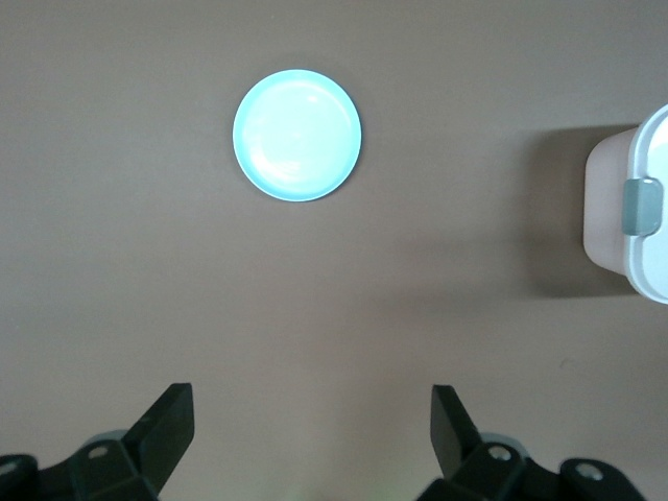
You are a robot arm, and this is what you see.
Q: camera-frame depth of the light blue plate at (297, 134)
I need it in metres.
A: 0.59 metres
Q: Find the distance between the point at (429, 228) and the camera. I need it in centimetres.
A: 62 centimetres
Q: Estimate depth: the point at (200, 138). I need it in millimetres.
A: 601 millimetres
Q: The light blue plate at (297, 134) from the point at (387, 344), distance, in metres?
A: 0.35 metres
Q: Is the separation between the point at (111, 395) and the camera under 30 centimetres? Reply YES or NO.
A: NO
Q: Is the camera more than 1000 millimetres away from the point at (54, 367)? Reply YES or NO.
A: NO
